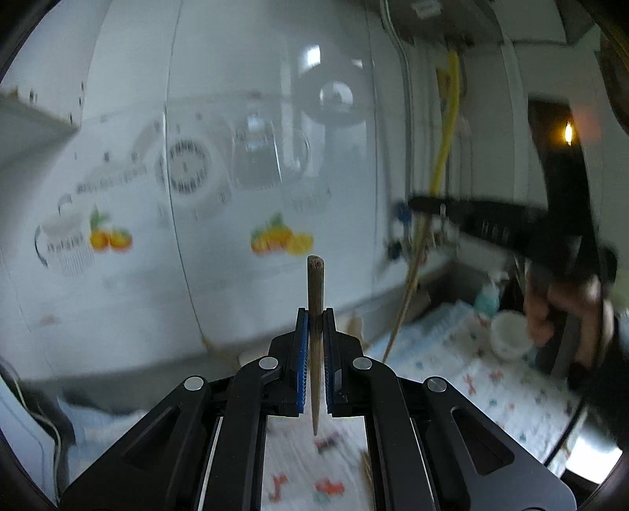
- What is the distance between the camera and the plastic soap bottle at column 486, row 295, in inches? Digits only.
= 18.7
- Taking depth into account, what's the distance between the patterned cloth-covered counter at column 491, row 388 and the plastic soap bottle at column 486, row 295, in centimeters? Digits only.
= 23.5
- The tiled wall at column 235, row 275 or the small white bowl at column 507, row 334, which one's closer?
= tiled wall
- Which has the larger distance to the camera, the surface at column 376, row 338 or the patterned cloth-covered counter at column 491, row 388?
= surface at column 376, row 338
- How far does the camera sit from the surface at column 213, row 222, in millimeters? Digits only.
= 290
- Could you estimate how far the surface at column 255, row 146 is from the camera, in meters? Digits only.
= 0.287
